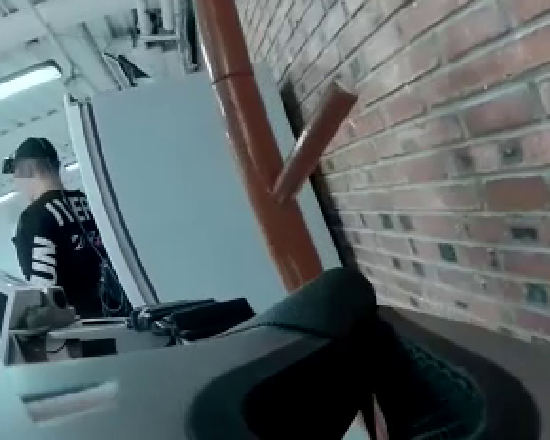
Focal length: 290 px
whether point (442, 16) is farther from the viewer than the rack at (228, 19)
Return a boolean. True
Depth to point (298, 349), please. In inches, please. 3.2 inches.
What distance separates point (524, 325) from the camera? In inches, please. 14.0 inches.
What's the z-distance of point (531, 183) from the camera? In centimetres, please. 25.8 centimetres.
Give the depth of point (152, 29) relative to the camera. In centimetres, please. 201.2 centimetres.
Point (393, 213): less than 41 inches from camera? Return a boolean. True
